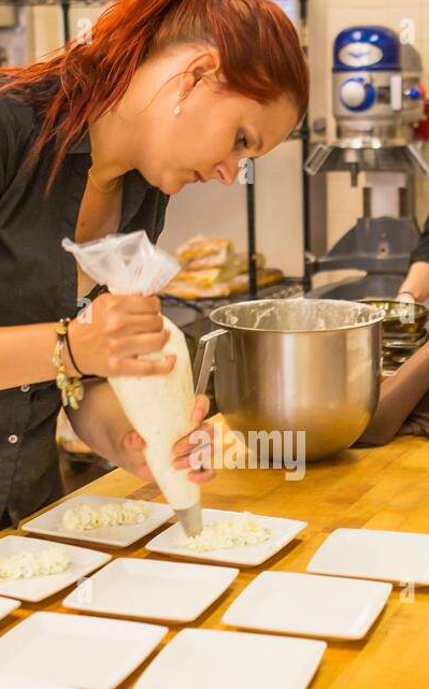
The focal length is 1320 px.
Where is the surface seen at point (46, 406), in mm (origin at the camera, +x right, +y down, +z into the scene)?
(-252, 94, 1992)

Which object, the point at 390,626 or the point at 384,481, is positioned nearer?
the point at 390,626

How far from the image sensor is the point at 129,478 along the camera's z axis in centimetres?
212

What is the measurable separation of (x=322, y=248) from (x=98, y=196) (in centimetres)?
388

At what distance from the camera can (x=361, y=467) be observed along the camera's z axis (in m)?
2.19

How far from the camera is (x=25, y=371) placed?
162cm

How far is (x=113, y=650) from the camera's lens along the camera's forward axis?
1430mm

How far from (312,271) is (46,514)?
3.31 metres

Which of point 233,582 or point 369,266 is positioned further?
point 369,266

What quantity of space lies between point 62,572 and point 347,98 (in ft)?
11.2

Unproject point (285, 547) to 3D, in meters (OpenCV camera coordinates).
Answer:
(0.10, 0.28, 1.80)

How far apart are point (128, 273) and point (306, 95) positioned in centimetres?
43

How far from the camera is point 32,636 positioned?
4.85 ft

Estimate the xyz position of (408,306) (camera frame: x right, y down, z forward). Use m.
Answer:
(0.37, -0.07, 2.55)

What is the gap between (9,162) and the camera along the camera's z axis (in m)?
1.74

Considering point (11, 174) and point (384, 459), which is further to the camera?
point (384, 459)

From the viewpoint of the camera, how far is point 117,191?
1972 mm

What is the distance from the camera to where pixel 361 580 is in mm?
1644

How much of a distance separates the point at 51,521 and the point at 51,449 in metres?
0.23

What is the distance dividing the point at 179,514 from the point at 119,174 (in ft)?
1.67

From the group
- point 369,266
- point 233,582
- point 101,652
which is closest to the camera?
point 101,652

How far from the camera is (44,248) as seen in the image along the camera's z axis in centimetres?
184

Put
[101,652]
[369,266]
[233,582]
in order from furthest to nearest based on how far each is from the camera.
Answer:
[369,266] > [233,582] > [101,652]
